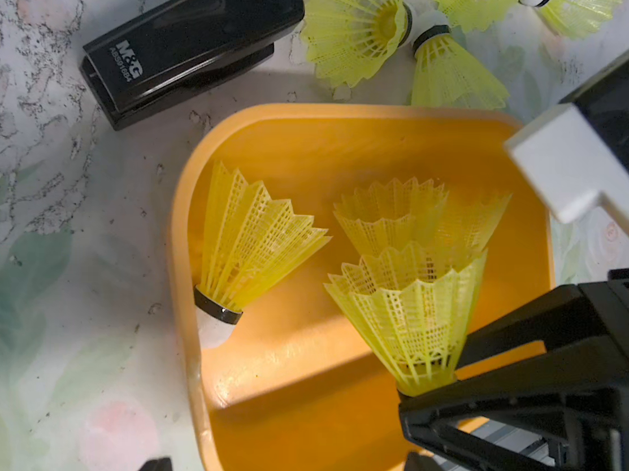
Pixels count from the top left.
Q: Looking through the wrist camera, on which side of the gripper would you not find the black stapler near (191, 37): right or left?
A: Right.
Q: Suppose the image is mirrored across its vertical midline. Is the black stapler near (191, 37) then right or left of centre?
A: Right.
